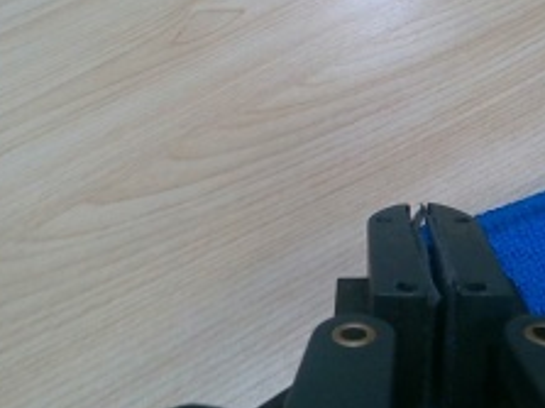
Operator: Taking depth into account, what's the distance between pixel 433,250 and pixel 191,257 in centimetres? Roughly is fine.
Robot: 9
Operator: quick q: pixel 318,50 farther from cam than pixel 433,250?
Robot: Yes.
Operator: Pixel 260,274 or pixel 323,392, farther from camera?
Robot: pixel 260,274
